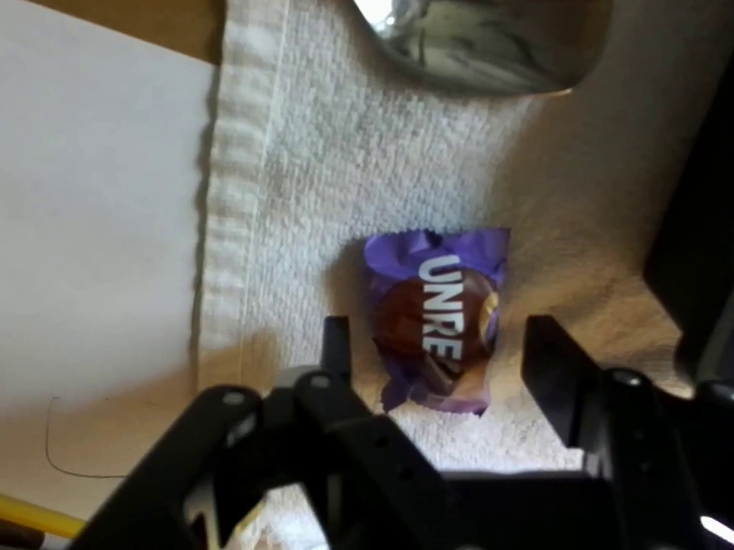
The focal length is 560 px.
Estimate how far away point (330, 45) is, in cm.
15.1
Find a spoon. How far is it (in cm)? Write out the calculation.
Pixel: (493, 46)
Endpoints: (384, 47), (602, 47)
Apparent size = 602 - 384 = 218 px
True size ~ 5.8 cm
Depth = focal length * true size / apparent size = 560 * 5.8 / 218 = 14.9 cm
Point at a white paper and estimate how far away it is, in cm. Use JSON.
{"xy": [27, 117], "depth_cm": 15.6}
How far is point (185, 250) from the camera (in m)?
0.173
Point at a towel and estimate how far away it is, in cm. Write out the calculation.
Pixel: (357, 153)
Endpoints: (206, 205), (651, 239)
Apparent size = sqrt((651 - 206)**2 + (239 - 205)**2) = 446 px
True size ~ 13.9 cm
Depth = focal length * true size / apparent size = 560 * 13.9 / 446 = 17.5 cm
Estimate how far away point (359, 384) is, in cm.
19.4
